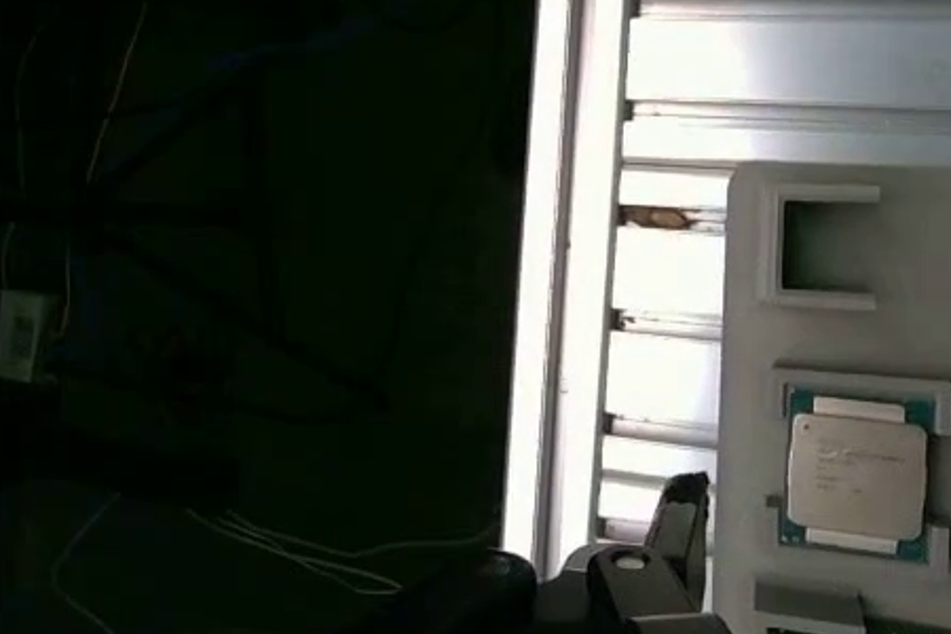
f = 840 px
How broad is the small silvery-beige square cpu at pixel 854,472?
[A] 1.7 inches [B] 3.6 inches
A

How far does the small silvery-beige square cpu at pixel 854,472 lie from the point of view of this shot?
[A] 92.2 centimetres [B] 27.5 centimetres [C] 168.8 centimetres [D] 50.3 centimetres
B

